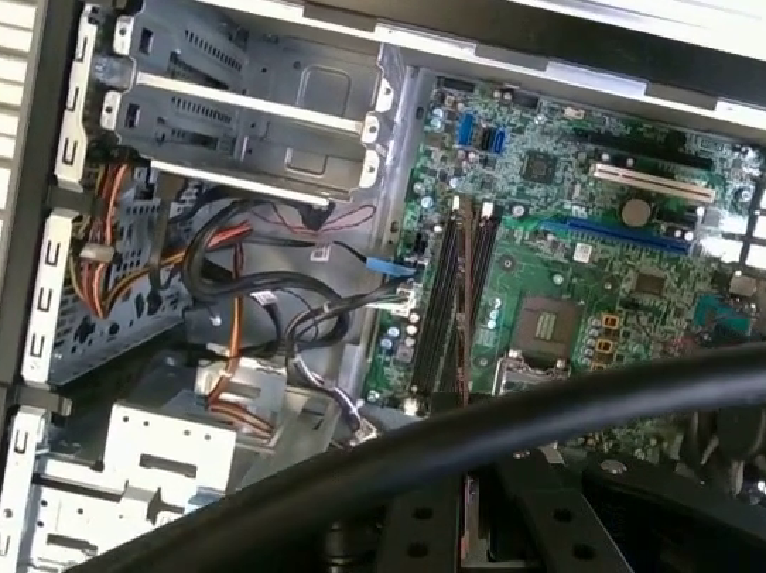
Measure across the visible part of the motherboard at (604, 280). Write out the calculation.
Physical size ≈ 24.8 cm
Edge pixels: (400, 236), (751, 312)
Apparent size = √((751 - 400)² + (312 - 236)²) = 359 px
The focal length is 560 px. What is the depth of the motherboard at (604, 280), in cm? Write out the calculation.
Distance = focal length × physical size / apparent size = 560 × 24.8 / 359 = 38.7 cm
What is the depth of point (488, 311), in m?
0.405
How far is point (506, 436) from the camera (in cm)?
8.4
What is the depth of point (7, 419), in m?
0.257
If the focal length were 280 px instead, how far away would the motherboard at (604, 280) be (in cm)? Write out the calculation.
Distance = focal length × physical size / apparent size = 280 × 24.8 / 359 = 19.3 cm
